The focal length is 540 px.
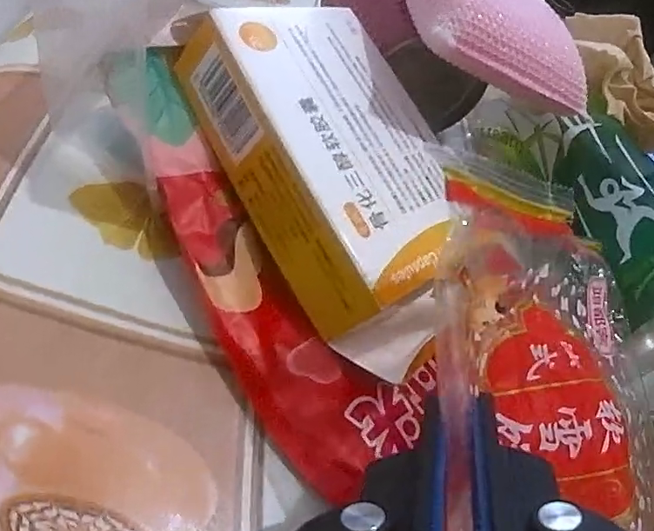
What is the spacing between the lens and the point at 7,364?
12.9 cm

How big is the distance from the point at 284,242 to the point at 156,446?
0.236ft

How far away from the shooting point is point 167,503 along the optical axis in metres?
0.128

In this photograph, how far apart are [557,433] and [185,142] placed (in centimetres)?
14.6

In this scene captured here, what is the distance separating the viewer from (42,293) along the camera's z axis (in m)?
0.146

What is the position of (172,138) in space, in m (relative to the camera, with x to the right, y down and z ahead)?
(-0.053, -0.042, 0.173)

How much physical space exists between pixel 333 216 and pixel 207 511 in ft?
0.292

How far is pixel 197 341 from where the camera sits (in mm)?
159

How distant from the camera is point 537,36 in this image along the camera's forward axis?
0.183m

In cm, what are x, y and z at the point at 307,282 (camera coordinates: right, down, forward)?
(-0.6, 0.5, 16.6)

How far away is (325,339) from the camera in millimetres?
167

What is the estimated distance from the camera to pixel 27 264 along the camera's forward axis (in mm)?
148

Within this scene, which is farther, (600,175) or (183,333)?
(600,175)

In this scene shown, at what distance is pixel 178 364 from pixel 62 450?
0.044m

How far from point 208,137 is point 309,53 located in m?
0.045

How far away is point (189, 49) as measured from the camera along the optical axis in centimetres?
17.5

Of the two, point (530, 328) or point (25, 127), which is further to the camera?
point (25, 127)

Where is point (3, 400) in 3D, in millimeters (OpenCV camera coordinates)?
(-89, 34, 123)

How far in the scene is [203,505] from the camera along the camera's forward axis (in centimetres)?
13.1

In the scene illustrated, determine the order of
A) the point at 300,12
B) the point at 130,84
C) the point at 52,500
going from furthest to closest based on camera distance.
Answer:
1. the point at 300,12
2. the point at 130,84
3. the point at 52,500

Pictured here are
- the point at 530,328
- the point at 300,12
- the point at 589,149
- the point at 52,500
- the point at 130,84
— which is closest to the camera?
the point at 52,500

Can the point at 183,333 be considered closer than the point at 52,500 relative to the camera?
No

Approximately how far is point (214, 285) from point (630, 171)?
174mm
